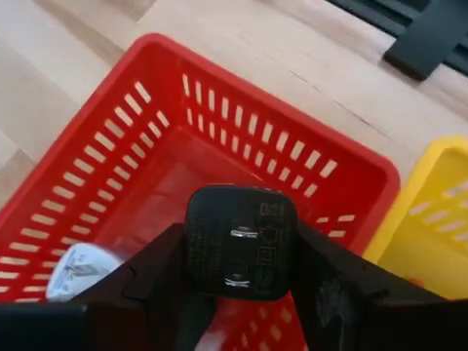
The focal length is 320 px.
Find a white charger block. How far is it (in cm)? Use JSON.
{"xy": [87, 263], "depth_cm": 13.0}
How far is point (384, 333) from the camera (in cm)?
5.6
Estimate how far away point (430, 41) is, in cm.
16.5
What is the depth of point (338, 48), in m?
0.180
